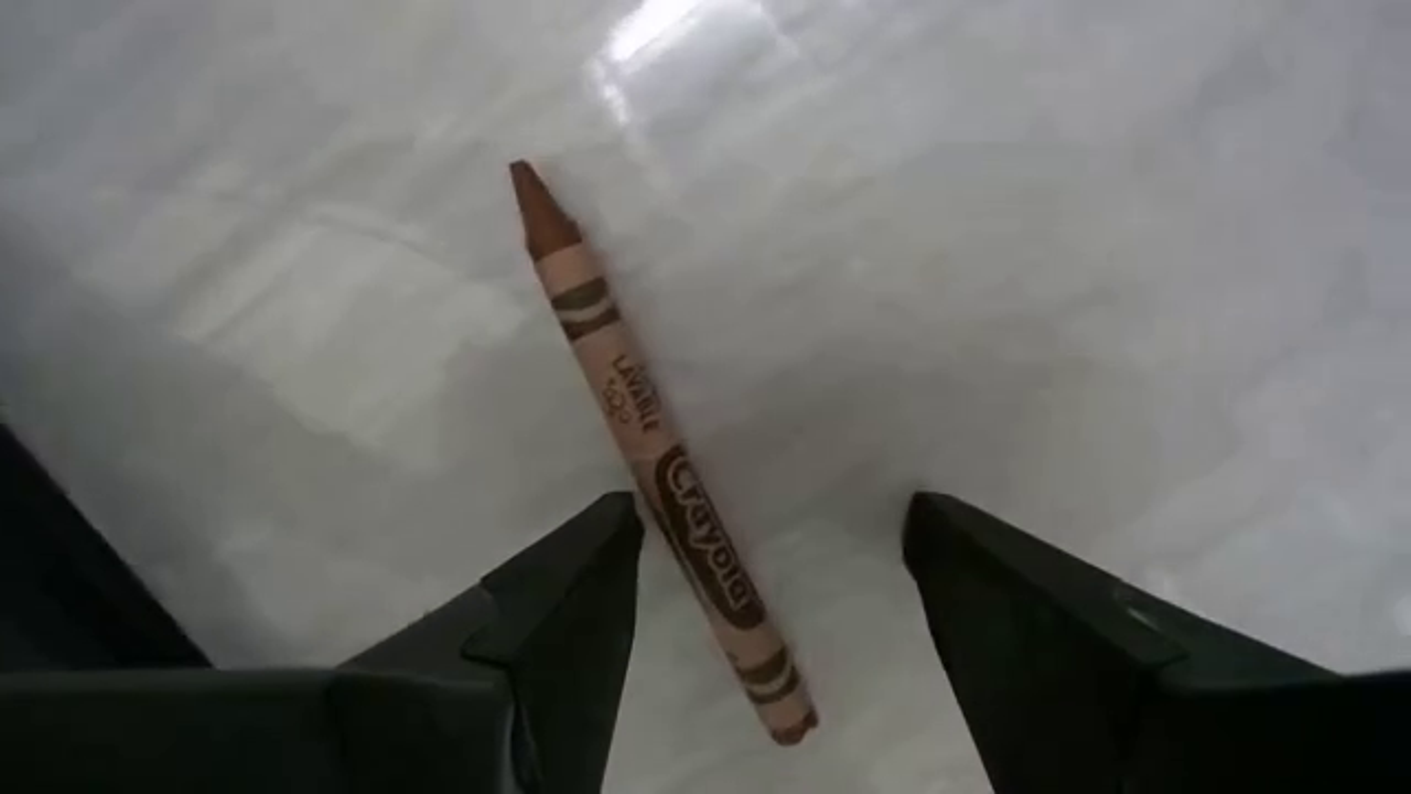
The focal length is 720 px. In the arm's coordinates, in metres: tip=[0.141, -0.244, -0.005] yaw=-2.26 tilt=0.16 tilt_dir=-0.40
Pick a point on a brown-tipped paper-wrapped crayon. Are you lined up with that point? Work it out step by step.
Brown-tipped paper-wrapped crayon: at (565, 265)
Where the gripper would land: (777, 528)
Gap right in the image ≈ -0.029 m
Gap up in the image ≈ 0.040 m
Image right, in the arm's axes = (cos(yaw), sin(yaw)) = (cos(-2.26), sin(-2.26)) = (-0.636, -0.772)
Image up, in the arm's axes = (-sin(yaw), cos(yaw)) = (0.772, -0.636)
Move = gap right × image right + gap up × image up = -0.029 × (-0.636, -0.772) + 0.040 × (0.772, -0.636) = (0.049, -0.003) m
Target = tip + move = (0.141, -0.244) + (0.049, -0.003) = (0.190, -0.247) m
Length of the move = √(0.049² + (-0.003)²) = 0.049 m
Lined up (within 0.02 m)? 0.049 ≥ 0.02, so no
